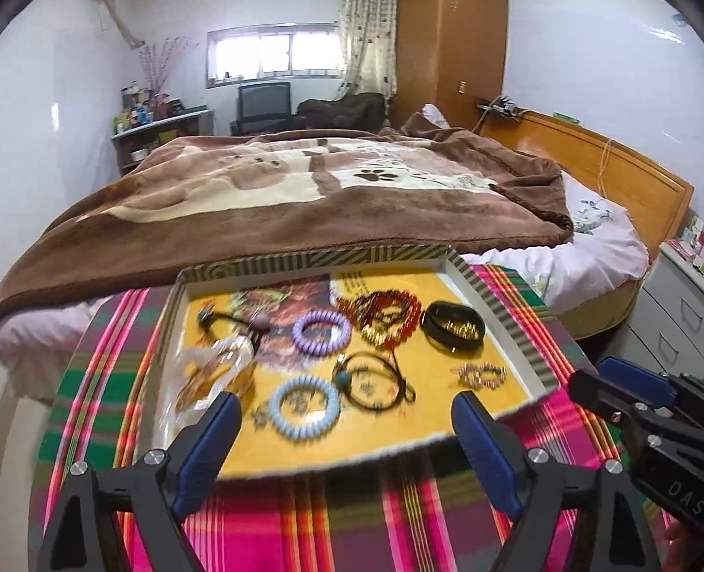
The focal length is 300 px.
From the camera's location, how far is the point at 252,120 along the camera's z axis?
2013 millimetres

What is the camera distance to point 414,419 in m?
0.208

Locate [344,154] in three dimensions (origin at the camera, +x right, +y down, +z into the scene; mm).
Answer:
(-30, -517, 1093)

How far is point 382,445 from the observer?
19.1cm

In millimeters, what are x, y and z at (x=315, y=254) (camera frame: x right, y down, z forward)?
(-41, -36, 335)

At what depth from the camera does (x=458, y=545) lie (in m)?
0.128

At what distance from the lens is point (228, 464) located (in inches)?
6.61

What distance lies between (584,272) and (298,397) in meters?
0.702

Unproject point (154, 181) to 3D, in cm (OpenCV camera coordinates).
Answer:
(-56.3, -31.7, 68.5)

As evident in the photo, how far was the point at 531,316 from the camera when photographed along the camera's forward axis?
1.047 feet

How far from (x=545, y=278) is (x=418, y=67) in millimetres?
1948

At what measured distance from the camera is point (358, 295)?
1.064ft

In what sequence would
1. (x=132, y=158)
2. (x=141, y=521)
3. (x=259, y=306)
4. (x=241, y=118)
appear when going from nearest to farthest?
(x=141, y=521) < (x=259, y=306) < (x=132, y=158) < (x=241, y=118)

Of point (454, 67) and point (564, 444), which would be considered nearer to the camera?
point (564, 444)

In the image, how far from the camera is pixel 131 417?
0.604 feet

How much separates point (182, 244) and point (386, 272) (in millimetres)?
376

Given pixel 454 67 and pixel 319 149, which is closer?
pixel 319 149

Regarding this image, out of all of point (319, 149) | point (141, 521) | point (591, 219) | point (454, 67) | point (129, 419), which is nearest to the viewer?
point (141, 521)

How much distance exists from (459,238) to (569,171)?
3.864 feet

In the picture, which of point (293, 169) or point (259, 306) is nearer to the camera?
point (259, 306)

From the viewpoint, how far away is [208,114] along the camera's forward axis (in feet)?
5.961

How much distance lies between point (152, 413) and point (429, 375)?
22.9cm

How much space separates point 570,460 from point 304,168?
0.961 metres
